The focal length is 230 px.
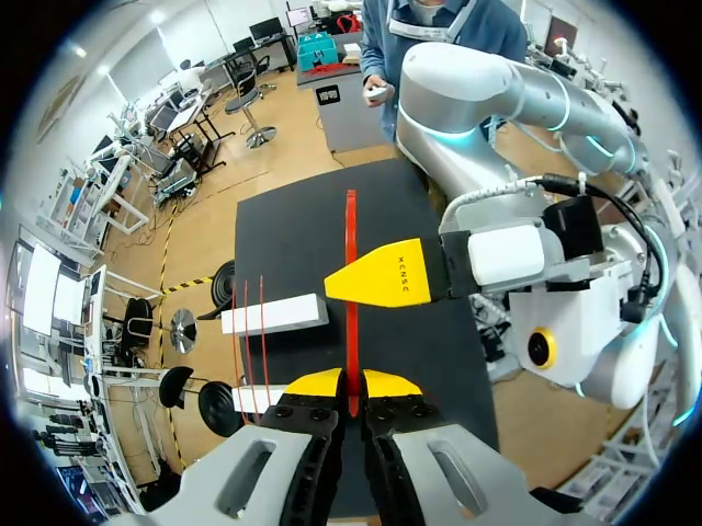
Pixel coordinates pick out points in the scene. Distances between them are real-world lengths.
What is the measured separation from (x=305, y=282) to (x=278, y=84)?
3714 millimetres

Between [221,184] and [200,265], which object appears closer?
[200,265]

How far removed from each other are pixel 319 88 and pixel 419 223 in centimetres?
129.3

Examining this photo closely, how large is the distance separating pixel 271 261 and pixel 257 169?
66.91 inches

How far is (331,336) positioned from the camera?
24.15 inches

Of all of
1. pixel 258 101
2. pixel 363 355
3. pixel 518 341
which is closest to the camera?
pixel 518 341

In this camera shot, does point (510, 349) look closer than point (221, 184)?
Yes

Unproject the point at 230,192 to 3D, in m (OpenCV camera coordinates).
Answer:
(-1.190, -0.749, 1.891)

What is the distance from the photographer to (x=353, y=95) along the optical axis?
130.7 cm

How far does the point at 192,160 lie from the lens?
1983 millimetres

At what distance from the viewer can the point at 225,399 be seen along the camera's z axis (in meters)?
0.937

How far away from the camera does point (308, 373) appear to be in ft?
1.939

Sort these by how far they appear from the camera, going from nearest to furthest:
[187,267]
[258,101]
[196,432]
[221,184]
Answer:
1. [196,432]
2. [187,267]
3. [221,184]
4. [258,101]

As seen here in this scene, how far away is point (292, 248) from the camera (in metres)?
0.714

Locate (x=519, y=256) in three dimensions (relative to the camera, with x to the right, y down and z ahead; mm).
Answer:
(63, -5, 74)

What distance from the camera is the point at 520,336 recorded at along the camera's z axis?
0.127 metres

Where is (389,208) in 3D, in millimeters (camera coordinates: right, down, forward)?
(108, -199, 720)

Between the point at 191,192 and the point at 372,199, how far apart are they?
2310mm

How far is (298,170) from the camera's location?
6.063 feet

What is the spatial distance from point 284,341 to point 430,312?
1.366ft

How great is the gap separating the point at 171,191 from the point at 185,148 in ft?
1.800

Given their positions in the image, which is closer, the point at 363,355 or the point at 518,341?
the point at 518,341

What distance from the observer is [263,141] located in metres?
2.076
